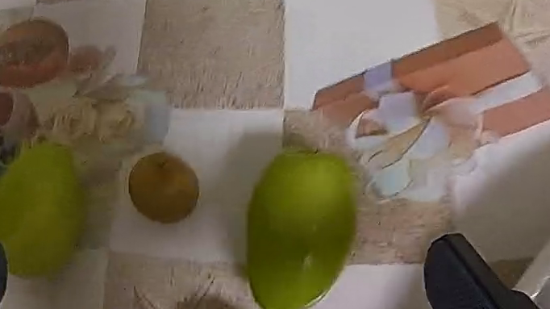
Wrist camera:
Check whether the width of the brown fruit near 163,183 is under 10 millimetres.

No

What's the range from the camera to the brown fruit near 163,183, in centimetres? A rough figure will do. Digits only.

17

